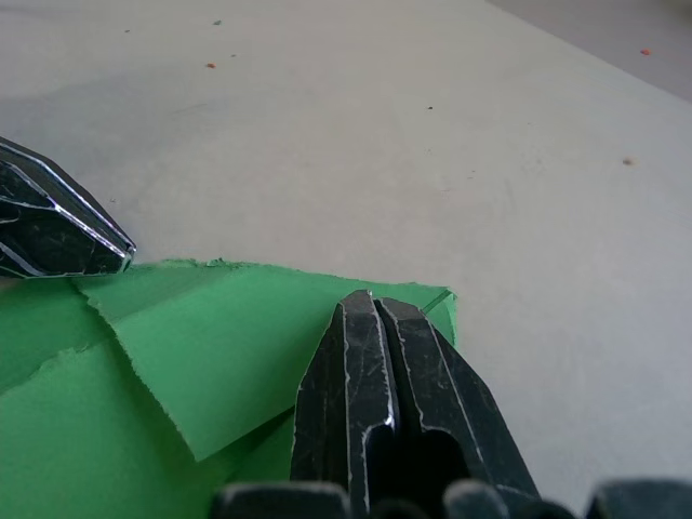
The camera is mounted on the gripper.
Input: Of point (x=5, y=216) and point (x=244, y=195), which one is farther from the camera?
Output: point (x=244, y=195)
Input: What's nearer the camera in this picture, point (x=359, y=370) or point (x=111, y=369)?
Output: point (x=359, y=370)
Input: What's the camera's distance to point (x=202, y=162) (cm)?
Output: 14
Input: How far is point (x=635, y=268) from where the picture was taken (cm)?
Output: 13
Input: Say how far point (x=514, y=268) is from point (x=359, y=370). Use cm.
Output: 8
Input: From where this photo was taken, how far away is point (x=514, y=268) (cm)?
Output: 12
